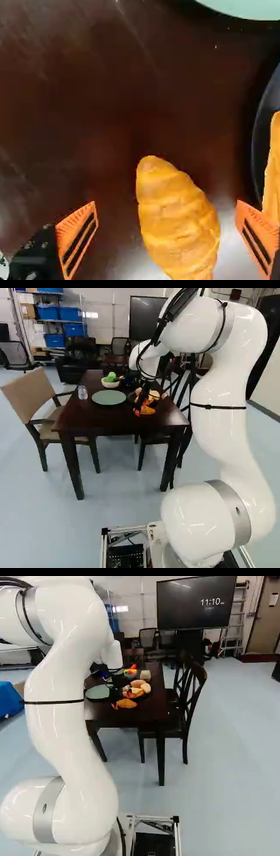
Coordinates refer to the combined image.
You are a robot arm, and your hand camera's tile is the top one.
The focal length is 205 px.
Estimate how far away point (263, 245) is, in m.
0.14
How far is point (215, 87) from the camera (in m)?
0.18
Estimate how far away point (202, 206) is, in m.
0.17
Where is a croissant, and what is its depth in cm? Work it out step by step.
Pixel: (178, 227)
Edges: (140, 231), (219, 221)
Size in the image = sqrt((219 - 140)^2 + (231 - 221)^2) = 80 px
True size ≈ 6.6 cm
Distance = focal length * true size / size in the image = 205 * 6.6 / 80 = 16.9 cm
